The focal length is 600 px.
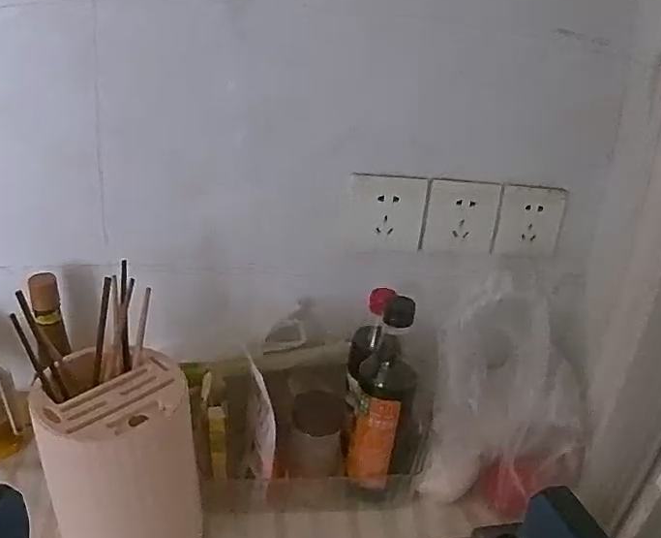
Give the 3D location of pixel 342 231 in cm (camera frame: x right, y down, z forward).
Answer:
(1.3, -4.2, 66.1)

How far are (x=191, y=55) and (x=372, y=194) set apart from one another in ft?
0.795

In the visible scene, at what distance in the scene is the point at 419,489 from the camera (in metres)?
0.665

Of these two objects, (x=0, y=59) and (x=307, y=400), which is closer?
(x=0, y=59)

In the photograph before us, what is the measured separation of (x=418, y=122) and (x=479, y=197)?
0.385 feet

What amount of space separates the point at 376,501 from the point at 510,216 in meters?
0.374

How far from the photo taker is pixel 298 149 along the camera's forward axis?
2.013 feet

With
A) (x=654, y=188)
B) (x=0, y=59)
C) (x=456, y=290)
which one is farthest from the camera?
(x=456, y=290)

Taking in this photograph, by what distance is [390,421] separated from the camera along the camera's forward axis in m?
0.620

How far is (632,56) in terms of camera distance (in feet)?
2.017

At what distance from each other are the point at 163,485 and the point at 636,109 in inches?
26.05

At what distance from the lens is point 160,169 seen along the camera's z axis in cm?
59.7

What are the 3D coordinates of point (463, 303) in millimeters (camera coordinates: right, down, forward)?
(141, 35, 620)

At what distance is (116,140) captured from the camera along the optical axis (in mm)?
574

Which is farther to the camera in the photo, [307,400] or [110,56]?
[307,400]

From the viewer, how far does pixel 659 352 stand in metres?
0.622

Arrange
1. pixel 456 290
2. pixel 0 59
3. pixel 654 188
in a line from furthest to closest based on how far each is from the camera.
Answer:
1. pixel 456 290
2. pixel 654 188
3. pixel 0 59

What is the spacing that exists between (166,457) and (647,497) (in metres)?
0.623

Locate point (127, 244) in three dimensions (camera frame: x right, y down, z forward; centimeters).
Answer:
(-22.1, -2.9, 62.5)

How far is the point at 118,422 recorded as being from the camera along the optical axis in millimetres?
467

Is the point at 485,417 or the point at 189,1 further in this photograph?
the point at 485,417

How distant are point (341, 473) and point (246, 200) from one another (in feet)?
1.081

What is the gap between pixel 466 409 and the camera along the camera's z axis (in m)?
0.615
